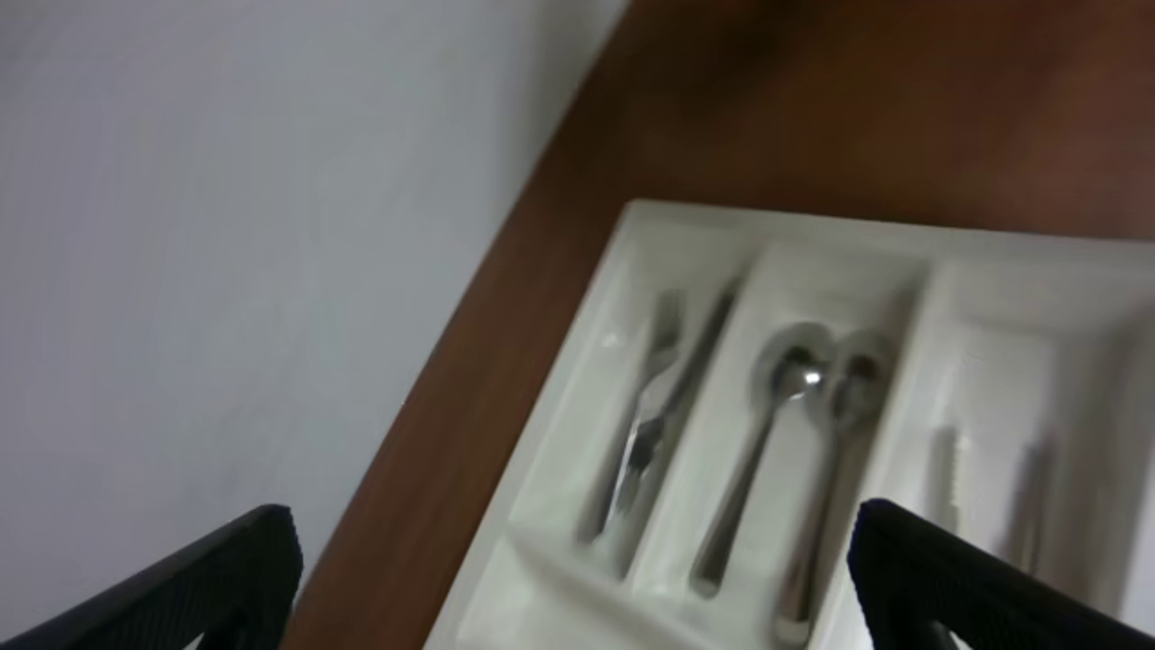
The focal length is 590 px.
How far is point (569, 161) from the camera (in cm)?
60.4
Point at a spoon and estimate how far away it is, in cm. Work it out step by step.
Location: (796, 354)
Endpoints: (693, 587), (811, 323)
Apparent size = √((811 - 693)² + (587 - 323)²) = 289 px
True size ≈ 18.5 cm
Distance = focal length · true size / apparent size = 590 · 18.5 / 289 = 37.8 cm
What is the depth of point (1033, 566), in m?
0.280
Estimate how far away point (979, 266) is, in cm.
31.6
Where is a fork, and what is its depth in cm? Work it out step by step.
Location: (639, 436)
Endpoints: (619, 514), (680, 293)
Apparent size = √((680 - 619)² + (514 - 293)²) = 229 px
True size ≈ 17.0 cm
Distance = focal length · true size / apparent size = 590 · 17.0 / 229 = 43.8 cm
